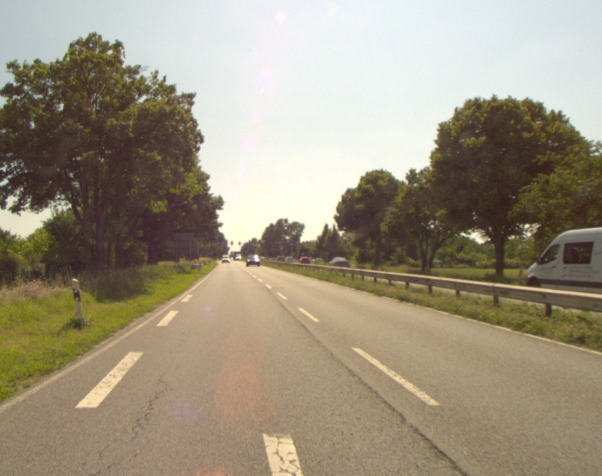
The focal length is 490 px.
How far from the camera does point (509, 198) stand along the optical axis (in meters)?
37.9

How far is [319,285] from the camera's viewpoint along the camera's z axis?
26.2m

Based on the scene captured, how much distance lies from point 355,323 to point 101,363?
619 cm

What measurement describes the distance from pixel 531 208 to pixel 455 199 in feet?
20.2

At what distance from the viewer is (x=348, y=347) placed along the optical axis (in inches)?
348

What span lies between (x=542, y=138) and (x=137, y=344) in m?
34.7

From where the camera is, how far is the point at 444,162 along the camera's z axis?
39.7 meters

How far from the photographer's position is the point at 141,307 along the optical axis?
46.9ft

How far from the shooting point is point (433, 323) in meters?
12.0

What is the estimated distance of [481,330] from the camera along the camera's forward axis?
11.0m

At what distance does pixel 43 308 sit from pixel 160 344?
4.92 m

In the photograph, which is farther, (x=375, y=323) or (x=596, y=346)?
(x=375, y=323)

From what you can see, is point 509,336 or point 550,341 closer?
point 550,341

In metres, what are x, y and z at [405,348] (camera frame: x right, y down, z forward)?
(1.71, 1.92, 8.85)

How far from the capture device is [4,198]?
2217 centimetres

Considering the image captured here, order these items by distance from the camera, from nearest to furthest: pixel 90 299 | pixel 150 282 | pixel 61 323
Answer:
pixel 61 323
pixel 90 299
pixel 150 282

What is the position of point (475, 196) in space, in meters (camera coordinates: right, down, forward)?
(11.60, -2.75, 36.91)

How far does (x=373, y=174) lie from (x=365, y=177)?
138 centimetres

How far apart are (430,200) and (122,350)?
36.0m

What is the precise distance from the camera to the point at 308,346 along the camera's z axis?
8.90 meters

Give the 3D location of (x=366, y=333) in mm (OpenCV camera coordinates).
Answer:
(1241, 1983, 10479)

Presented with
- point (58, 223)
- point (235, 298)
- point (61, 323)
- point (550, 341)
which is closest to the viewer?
point (550, 341)

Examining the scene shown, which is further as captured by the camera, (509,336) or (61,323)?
(61,323)
